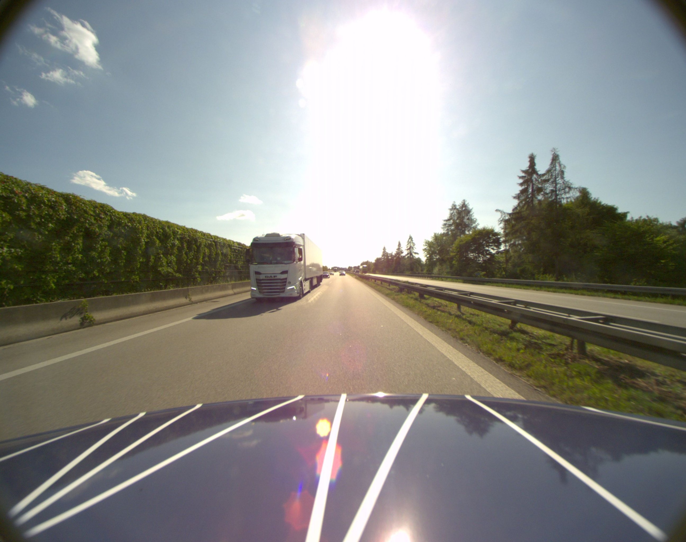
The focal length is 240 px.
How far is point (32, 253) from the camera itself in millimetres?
7620

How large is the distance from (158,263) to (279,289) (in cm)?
654

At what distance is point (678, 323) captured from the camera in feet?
28.8

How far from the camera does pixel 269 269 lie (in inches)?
481

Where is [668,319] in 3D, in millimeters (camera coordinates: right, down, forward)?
(12877, 1813, 9582)

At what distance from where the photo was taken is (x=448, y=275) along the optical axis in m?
40.8

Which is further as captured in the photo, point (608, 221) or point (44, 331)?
point (608, 221)

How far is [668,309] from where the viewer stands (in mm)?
11518

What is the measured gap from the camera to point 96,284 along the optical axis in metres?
9.64

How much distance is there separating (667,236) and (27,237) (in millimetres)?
51745

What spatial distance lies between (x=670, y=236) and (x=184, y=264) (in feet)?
158

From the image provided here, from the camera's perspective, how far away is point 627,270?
16539mm

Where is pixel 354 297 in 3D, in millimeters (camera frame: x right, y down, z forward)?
(661, 1593, 16295)

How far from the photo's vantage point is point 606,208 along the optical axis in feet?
127

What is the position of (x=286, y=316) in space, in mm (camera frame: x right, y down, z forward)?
(-2153, 1614, 9020)

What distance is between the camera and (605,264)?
58.4ft

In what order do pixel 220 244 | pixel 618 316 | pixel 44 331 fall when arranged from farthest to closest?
pixel 220 244, pixel 618 316, pixel 44 331

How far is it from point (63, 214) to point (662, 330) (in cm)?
2001

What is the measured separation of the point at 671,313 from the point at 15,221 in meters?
25.6

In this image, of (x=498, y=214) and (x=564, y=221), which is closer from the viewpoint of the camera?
(x=564, y=221)

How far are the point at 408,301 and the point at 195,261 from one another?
13705mm

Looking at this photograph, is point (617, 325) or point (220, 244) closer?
point (617, 325)

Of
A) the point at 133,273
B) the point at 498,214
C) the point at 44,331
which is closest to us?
the point at 44,331
